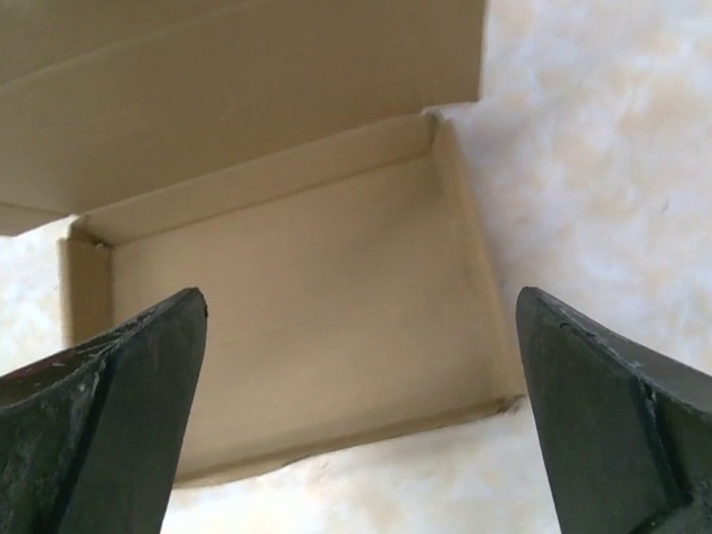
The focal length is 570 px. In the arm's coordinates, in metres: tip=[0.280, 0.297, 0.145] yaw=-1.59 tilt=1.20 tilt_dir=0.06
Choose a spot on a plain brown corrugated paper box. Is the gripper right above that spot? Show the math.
Plain brown corrugated paper box: at (186, 94)
Going straight down, the gripper lands at: (416, 353)
Error right in the picture ≈ -0.060 m
Error up in the picture ≈ 0.073 m
Picture right, in the arm's axes = (cos(yaw), sin(yaw)) = (cos(-1.59), sin(-1.59)) = (-0.019, -1.000)
Picture up, in the arm's axes = (-sin(yaw), cos(yaw)) = (1.000, -0.019)
Move = error right × picture right + error up × picture up = -0.060 × (-0.019, -1.000) + 0.073 × (1.000, -0.019) = (0.074, 0.059) m
Goal = tip + move = (0.280, 0.297) + (0.074, 0.059) = (0.354, 0.356) m
Length of the move = √(0.074² + 0.059²) = 0.095 m
Lined up (within 0.02 m)? 0.095 ≥ 0.02, so no
